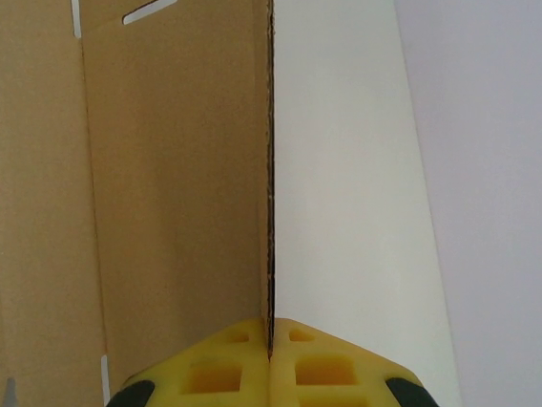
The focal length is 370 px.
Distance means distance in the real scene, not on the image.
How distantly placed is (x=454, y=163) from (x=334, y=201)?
0.202 metres

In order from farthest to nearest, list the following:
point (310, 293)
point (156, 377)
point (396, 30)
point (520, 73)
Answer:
point (396, 30) → point (520, 73) → point (310, 293) → point (156, 377)

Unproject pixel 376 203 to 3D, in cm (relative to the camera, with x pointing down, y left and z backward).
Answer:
(-0.1, -11.5, -41.0)

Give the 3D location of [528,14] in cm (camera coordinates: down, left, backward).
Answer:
(-19.5, -26.6, -38.3)

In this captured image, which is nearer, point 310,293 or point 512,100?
point 310,293

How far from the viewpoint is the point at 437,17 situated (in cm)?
44.6

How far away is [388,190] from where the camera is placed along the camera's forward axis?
0.429m

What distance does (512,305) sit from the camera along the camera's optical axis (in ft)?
1.472

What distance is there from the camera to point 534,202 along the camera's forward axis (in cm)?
41.2

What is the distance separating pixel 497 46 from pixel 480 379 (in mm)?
413

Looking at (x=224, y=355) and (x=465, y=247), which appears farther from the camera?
(x=465, y=247)

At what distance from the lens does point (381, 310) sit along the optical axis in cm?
40.0

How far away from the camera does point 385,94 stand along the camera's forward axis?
44.4 cm

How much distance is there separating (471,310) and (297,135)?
1.122 ft

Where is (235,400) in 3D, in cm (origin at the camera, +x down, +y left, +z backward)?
(3.1, 0.6, -5.9)

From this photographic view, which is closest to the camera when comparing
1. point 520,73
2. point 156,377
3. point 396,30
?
point 156,377

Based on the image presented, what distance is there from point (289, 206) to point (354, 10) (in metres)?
0.250

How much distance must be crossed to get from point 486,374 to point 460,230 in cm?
19.1

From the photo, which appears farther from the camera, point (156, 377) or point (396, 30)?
point (396, 30)

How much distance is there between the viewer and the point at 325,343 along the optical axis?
3.05 inches

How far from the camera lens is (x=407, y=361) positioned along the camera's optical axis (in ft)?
1.404

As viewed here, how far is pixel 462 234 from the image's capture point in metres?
0.474

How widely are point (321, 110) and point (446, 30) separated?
0.707 ft
